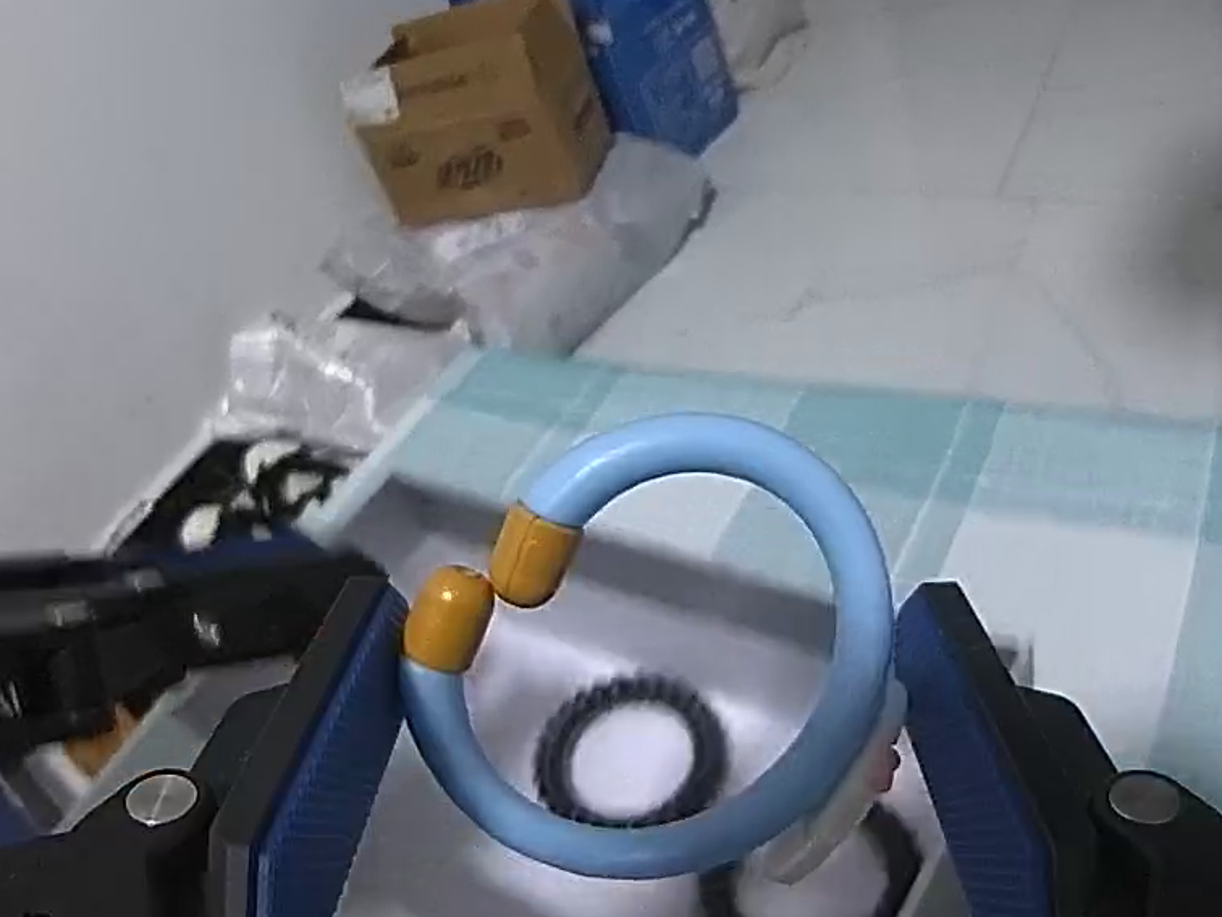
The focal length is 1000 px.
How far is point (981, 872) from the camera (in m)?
0.076
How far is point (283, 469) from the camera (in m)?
1.014
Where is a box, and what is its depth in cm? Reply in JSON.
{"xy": [476, 117], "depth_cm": 113.2}
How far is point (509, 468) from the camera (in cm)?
35.8
